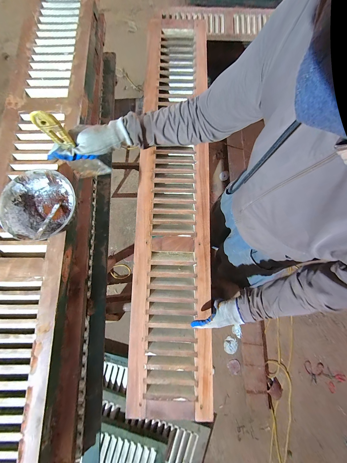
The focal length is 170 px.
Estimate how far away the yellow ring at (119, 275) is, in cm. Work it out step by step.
Endpoints: (109, 272), (131, 272)
Physical span ≈ 18.1 cm
Apparent span = 131 − 109 = 22 px
Depth = focal length × physical span / apparent span = 170 × 18.1 / 22 = 139.9 cm
